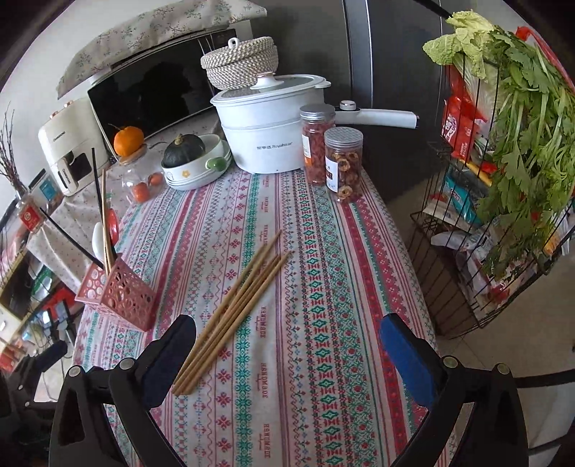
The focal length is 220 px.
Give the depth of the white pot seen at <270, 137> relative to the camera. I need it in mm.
348 mm
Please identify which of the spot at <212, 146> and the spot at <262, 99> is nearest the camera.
the spot at <262, 99>
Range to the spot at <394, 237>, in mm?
300 mm
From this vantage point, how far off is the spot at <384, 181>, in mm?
666 mm
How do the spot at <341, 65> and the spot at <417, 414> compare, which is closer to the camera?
the spot at <417, 414>
